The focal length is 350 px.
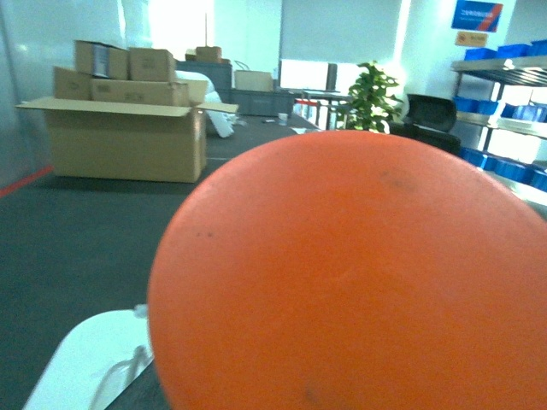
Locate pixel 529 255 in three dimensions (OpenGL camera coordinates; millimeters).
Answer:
(45, -8, -63)

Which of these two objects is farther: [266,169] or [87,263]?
[87,263]

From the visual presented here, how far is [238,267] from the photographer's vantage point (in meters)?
0.06

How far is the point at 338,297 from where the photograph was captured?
0.200 ft

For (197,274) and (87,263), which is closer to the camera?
(197,274)

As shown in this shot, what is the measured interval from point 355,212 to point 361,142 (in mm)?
20

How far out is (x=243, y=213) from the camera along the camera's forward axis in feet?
0.22

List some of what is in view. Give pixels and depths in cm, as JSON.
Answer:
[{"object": "capacitor", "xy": [359, 272], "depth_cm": 6.2}]

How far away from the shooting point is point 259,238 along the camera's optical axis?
6.6 cm

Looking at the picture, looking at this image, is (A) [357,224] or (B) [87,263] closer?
(A) [357,224]

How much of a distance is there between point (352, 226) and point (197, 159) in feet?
3.86

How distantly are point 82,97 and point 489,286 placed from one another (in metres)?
1.26

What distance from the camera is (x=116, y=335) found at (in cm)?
48.3

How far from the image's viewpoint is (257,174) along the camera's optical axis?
73 mm

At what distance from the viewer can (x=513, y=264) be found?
0.206 ft

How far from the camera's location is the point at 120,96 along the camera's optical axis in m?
1.06

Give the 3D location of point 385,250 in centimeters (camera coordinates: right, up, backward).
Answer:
(1.9, -0.7, -6.3)
